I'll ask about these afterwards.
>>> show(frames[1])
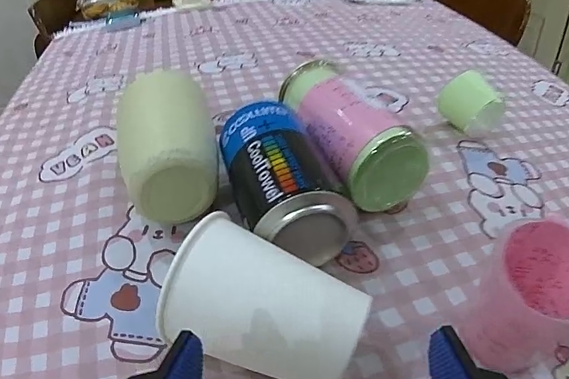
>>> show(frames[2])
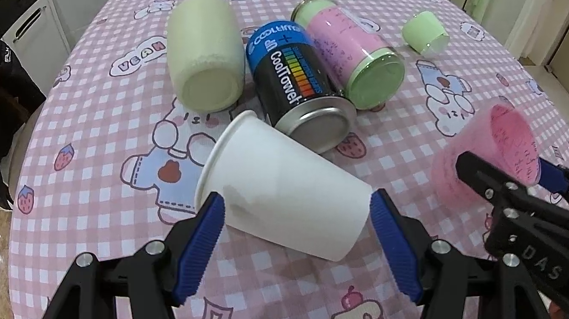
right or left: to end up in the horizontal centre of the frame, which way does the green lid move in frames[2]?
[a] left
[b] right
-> [a] left
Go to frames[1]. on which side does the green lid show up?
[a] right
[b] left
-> [a] right
